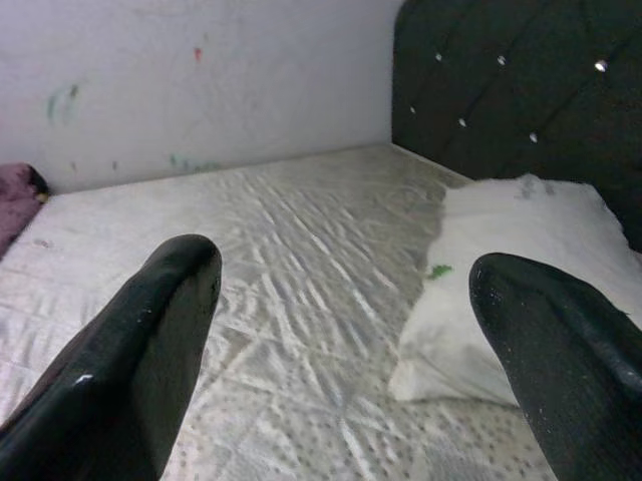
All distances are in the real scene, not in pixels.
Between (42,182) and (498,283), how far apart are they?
148.7 cm

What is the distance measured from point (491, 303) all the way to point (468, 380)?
48.2 centimetres

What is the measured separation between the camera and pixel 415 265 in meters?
0.844

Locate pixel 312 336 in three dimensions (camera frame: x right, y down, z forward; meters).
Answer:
(-0.016, 0.157, 0.671)

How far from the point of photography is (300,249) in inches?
36.41

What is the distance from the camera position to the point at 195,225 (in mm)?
1054

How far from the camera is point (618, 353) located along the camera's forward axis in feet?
0.199

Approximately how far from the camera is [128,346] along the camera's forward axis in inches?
2.45

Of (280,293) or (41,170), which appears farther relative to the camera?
(41,170)

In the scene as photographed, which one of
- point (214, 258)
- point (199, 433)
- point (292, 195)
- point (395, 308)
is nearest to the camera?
point (214, 258)

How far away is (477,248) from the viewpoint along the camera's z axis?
615 millimetres

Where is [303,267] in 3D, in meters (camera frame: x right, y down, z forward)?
(-0.040, 0.054, 0.856)

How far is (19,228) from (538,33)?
1377mm

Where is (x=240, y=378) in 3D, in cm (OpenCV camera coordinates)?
(-12.1, 20.2, 59.8)

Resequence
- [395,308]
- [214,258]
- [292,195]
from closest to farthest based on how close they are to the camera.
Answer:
[214,258]
[395,308]
[292,195]

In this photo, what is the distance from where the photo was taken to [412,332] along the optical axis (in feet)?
1.826

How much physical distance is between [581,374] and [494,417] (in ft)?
1.736

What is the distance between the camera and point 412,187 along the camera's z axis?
3.945ft

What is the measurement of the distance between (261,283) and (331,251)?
18.3 cm

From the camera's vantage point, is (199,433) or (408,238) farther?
(408,238)

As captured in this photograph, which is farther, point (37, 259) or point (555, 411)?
point (37, 259)

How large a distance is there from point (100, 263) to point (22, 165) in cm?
54.0

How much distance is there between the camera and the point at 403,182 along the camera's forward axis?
1.245 m
